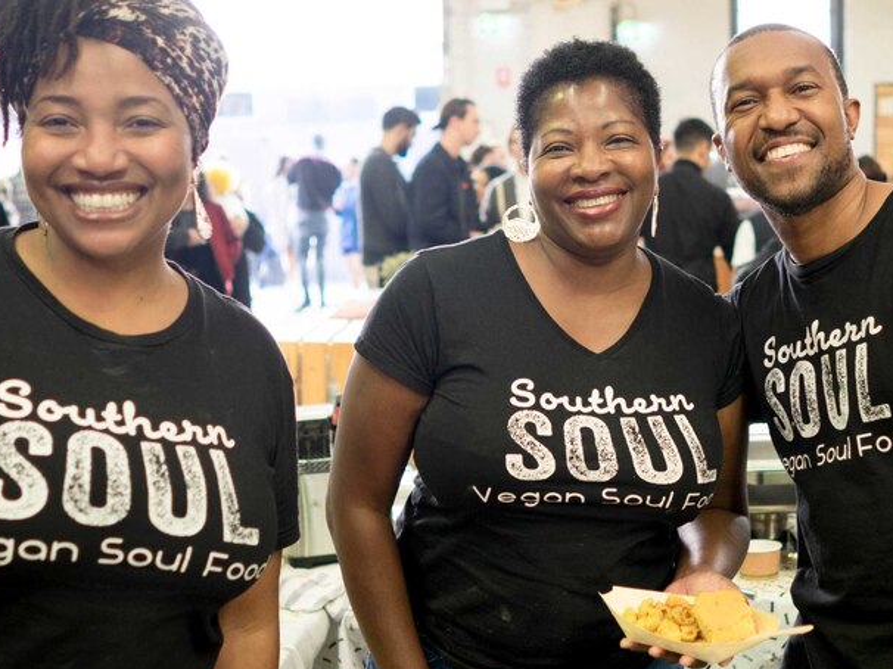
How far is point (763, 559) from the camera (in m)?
2.486
